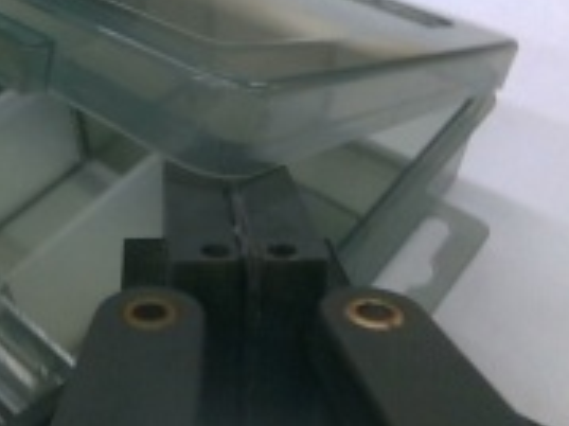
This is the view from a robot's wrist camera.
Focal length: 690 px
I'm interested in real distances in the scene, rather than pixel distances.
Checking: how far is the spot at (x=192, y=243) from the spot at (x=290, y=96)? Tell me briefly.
Around 2.5 cm.
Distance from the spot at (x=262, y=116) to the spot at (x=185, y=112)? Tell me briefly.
Approximately 1.0 cm.
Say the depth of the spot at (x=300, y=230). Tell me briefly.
Looks like 8.2 cm.
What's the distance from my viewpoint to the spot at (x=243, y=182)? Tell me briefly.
Close to 9.4 cm.
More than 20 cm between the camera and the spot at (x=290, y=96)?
No.
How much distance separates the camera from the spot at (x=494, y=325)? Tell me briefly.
Roughly 18.7 cm from the viewpoint.
